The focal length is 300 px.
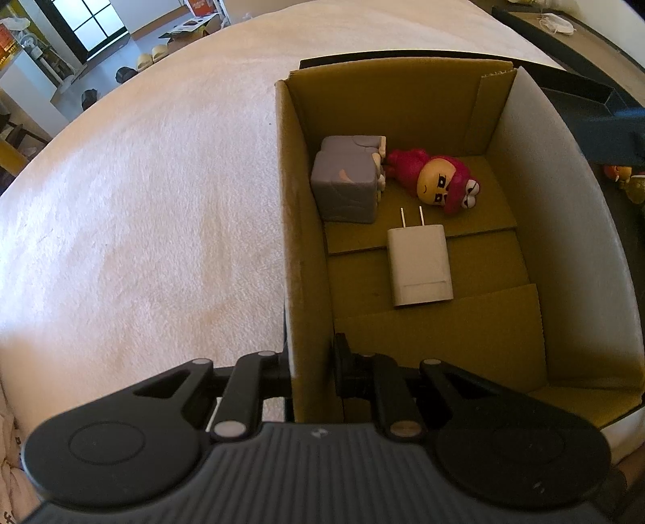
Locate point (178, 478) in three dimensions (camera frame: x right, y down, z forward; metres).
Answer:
(-0.026, 0.038, 0.041)

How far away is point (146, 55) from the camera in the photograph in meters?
1.204

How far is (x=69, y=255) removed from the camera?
0.860 feet

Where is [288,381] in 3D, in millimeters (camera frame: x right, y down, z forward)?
(-9, 36, 92)

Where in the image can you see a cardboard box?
(306, 257)

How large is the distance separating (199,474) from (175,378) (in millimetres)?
42

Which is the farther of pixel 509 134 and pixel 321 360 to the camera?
pixel 509 134

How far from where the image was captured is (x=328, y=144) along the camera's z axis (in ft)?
0.579

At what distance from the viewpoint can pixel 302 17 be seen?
0.342 metres

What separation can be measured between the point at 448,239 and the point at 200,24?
1.415 meters

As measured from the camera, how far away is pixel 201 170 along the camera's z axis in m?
0.258

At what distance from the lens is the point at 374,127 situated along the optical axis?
174 millimetres

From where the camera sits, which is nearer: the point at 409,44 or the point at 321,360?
the point at 321,360

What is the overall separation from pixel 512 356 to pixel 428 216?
0.108 m

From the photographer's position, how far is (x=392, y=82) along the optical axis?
0.144 m

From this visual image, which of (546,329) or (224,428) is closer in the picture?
(224,428)

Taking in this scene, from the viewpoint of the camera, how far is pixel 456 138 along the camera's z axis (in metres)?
0.182

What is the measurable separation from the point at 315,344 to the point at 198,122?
0.289 metres
